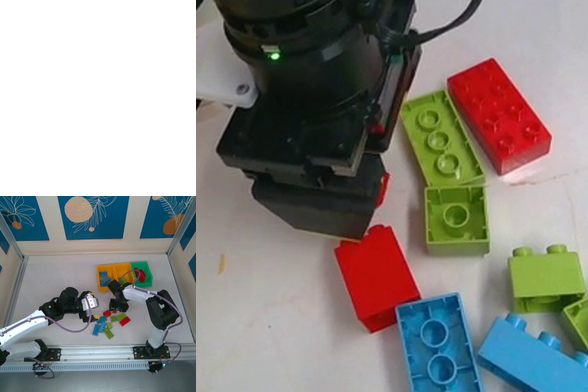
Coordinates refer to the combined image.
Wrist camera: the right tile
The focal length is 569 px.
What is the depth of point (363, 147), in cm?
24.4
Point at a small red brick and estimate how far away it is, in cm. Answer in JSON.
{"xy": [375, 278], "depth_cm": 27.6}
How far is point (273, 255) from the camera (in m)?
0.325
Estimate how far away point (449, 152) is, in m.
0.327
